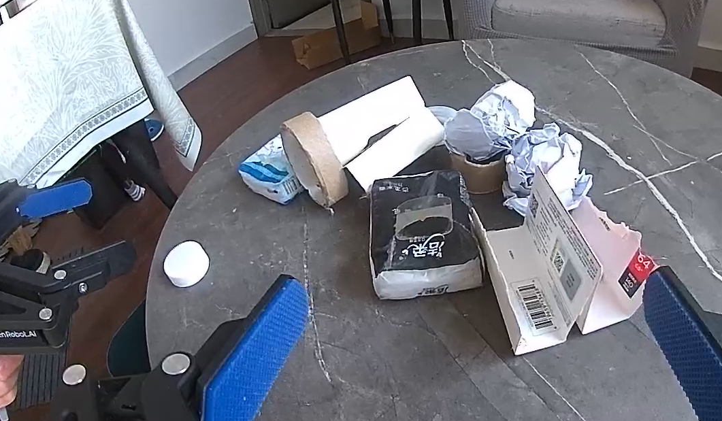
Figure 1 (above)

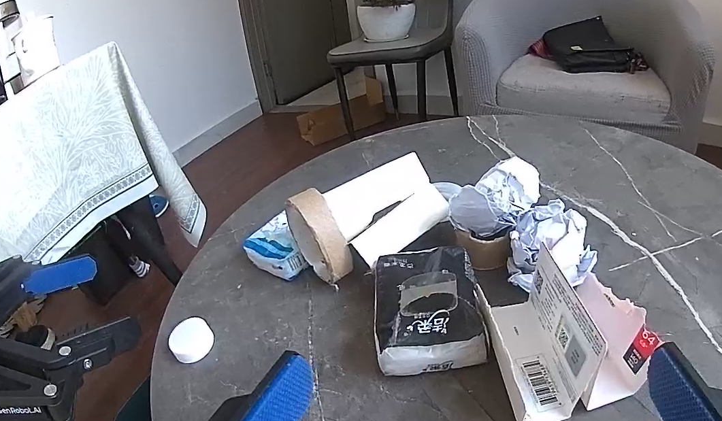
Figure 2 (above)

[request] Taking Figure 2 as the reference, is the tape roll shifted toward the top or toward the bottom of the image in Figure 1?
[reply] toward the top
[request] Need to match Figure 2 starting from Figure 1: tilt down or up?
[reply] up
